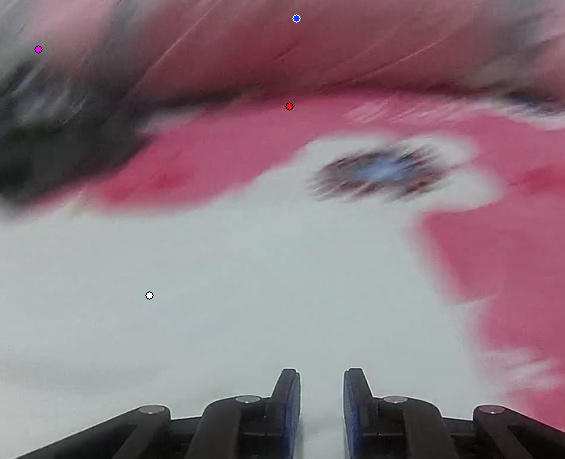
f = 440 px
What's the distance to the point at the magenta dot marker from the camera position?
approximately 23.3 inches
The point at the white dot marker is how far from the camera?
approximately 10.5 inches
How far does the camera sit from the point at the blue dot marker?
approximately 23.3 inches
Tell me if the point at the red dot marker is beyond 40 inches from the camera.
no
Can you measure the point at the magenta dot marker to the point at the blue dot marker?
approximately 16.2 inches
